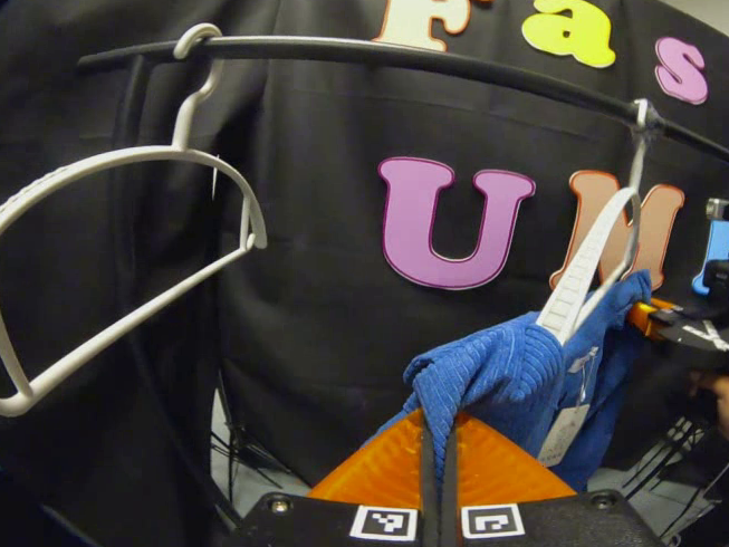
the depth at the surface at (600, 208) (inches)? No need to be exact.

24

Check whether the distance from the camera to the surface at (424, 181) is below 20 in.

nope

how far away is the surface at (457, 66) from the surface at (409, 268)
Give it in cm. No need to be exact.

55

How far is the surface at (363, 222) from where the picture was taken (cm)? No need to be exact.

71

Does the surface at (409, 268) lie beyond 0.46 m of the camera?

yep

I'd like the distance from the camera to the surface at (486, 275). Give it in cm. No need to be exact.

70

